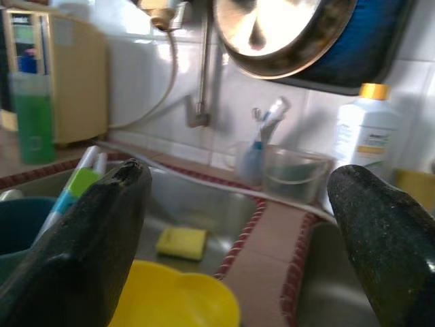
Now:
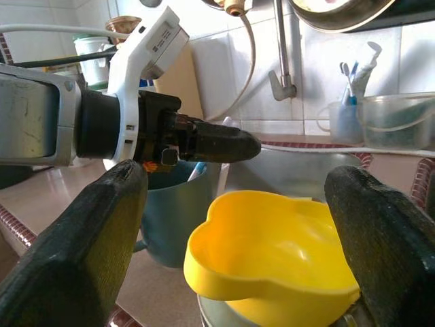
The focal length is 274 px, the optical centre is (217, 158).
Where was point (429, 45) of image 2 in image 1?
[325, 113]
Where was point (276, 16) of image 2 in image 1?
[203, 42]
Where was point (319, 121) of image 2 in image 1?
[226, 156]
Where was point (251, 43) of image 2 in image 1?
[173, 61]
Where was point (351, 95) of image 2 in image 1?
[258, 140]
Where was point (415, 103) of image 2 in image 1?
[308, 163]
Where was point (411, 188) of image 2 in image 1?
[295, 245]
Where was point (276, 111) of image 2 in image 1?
[187, 135]
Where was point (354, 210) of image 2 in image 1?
on the gripper
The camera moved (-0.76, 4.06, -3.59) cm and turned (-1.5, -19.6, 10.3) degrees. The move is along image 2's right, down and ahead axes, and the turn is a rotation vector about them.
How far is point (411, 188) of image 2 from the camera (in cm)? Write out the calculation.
Match in image 1: (295, 245)
Lens distortion: small
With the camera's turn undone = (295, 245) rotated by (1.5, 19.6, -10.3) degrees = (428, 225)
Shift in y = 225 - 188 = 37 px
Pixels from centre = 225 - 158 = 67 px
Depth = (focal length * move down - pixels from centre * move ahead) / shift = (274 * 4.06 - 67 * (-3.59)) / 37 = (1112.44 - (-240.53)) / 37 = 1352.97 / 37 = 36.6 cm
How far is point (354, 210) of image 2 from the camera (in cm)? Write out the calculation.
Match in image 1: it moves with the camera, so can't triangulate
Depth ≈ 7.8 cm
